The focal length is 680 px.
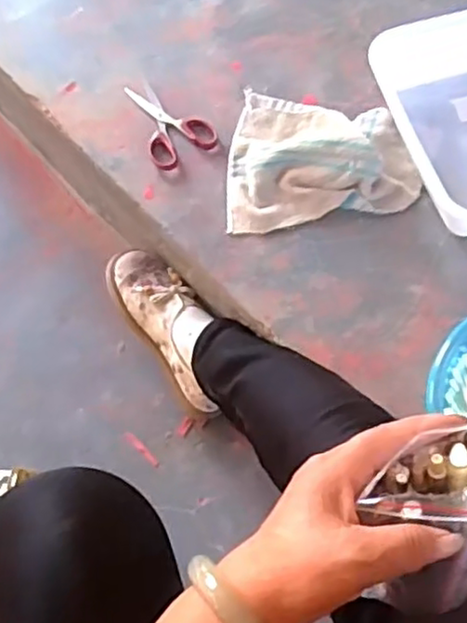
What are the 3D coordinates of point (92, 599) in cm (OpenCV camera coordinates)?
(-8.1, 16.6, 38.7)

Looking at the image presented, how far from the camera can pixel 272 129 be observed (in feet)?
2.783

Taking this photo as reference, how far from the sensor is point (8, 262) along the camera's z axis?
3.275ft

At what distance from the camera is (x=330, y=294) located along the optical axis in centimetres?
74.2

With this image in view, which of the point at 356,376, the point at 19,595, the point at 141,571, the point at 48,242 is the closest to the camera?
the point at 19,595

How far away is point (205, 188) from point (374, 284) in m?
0.236

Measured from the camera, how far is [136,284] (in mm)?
851

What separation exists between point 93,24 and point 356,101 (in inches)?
15.38

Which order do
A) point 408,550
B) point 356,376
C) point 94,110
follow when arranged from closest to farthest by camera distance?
point 408,550 < point 356,376 < point 94,110

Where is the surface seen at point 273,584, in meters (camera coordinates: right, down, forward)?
(0.018, 0.125, 0.304)

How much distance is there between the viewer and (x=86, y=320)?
0.941 metres

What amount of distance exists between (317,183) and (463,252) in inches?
7.30

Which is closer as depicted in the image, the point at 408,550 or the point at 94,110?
the point at 408,550

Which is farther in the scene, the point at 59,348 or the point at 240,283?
the point at 59,348

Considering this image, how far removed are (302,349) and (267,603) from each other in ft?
1.407

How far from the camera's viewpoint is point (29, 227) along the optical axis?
3.365 feet

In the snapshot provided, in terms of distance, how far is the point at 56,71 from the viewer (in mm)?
927

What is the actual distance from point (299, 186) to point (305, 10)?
12.36 inches

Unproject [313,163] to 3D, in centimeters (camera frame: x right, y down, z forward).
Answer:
(9.2, -17.0, 78.3)

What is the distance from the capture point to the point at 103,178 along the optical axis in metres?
0.863

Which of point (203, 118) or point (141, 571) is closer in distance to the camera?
point (141, 571)

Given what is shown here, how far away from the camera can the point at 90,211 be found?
1022 mm

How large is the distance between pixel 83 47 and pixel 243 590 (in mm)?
831
